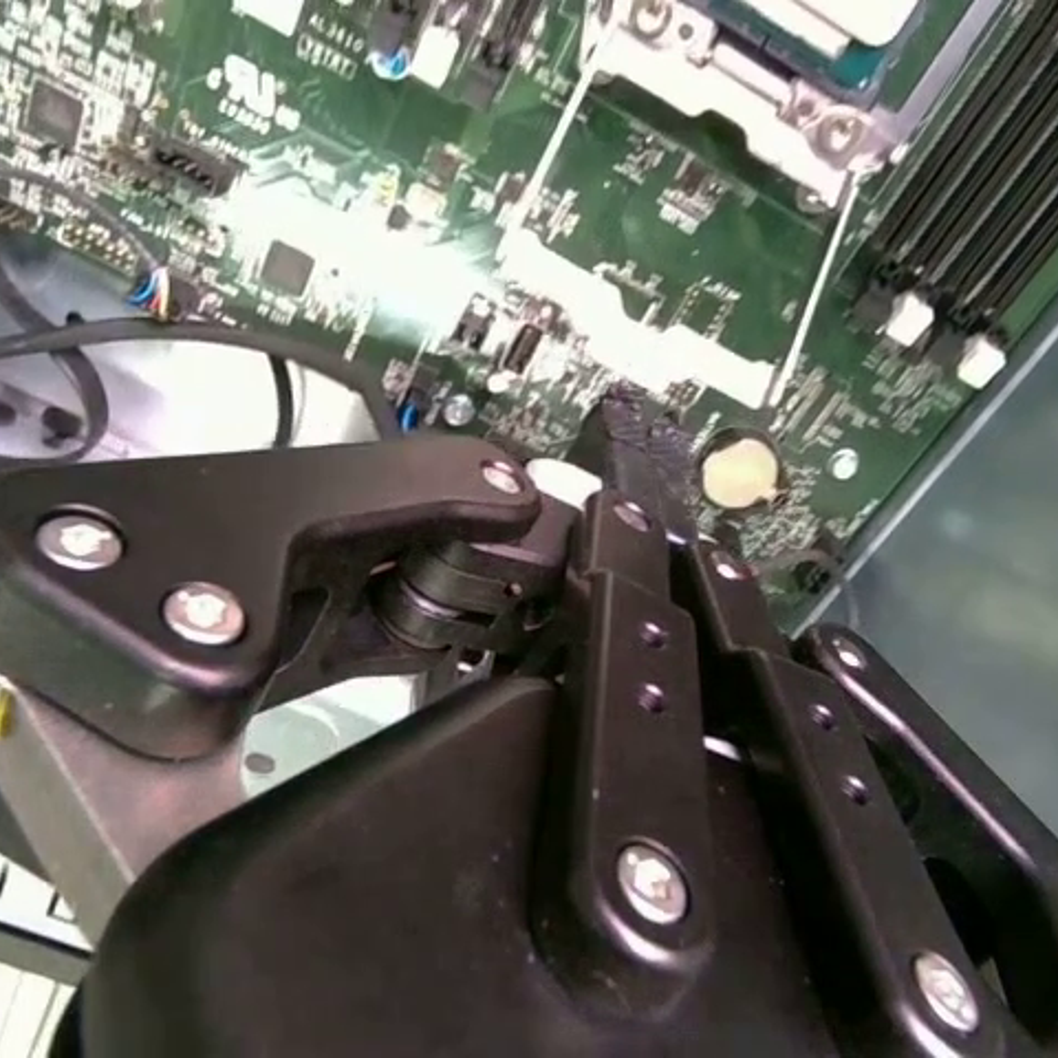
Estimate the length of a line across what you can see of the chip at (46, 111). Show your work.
Actual size ≈ 1.2 cm
Endpoints: (28, 105), (80, 123)
Size in pixels = sqrt((80 - 28)^2 + (123 - 105)^2) = 55 px
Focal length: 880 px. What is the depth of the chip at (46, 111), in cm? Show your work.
Distance from the camera = focal length * actual size / size in pixels = 880 * 1.2 / 55 = 19.2 cm
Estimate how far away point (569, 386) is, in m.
0.221
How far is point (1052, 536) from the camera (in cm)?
21.0
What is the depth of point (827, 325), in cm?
21.0
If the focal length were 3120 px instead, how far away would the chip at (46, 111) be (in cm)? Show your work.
Distance from the camera = focal length * actual size / size in pixels = 3120 * 1.2 / 55 = 68.1 cm
